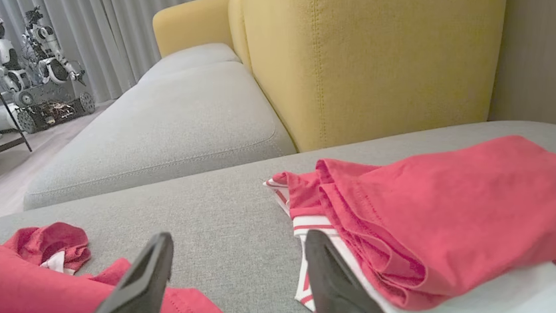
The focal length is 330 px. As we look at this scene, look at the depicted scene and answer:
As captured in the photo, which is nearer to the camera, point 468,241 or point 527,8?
point 468,241

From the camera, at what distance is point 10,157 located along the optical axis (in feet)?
7.133

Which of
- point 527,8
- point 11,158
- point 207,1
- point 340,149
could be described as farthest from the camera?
point 207,1

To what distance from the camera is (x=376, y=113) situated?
0.566 m

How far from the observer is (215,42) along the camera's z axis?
2751 mm

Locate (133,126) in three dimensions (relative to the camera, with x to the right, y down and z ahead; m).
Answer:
(-0.328, -0.070, 0.733)

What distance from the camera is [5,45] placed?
9.888 ft

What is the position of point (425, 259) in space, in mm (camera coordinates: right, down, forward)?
(80, 56, 181)

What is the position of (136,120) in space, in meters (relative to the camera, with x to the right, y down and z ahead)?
(-0.336, -0.086, 0.769)

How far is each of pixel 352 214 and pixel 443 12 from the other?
417 millimetres

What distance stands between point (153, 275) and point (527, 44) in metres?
0.632

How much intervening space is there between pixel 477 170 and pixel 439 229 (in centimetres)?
7.4

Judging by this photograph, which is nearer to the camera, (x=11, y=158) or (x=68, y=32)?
(x=11, y=158)

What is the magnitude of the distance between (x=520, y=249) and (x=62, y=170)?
0.706 metres

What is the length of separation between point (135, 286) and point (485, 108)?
65.2 centimetres

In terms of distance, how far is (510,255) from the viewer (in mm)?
180

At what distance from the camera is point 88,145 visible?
0.687 metres

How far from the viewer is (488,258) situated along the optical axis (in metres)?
0.181

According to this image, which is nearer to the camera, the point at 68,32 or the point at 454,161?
the point at 454,161

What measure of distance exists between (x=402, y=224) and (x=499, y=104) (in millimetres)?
501

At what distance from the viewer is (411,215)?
0.215m

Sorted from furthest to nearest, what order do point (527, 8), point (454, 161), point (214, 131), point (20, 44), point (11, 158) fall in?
point (20, 44)
point (11, 158)
point (214, 131)
point (527, 8)
point (454, 161)

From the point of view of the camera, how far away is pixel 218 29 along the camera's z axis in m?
2.716
